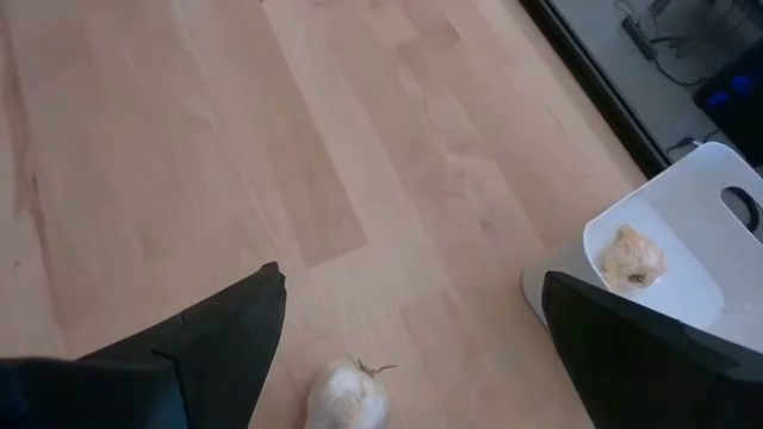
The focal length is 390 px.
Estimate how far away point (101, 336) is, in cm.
21.8
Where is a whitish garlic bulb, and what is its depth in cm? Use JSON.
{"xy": [348, 405], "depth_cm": 20.3}
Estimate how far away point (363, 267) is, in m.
0.274
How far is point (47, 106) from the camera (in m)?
0.265
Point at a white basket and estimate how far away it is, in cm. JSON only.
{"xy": [706, 292], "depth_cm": 33.6}
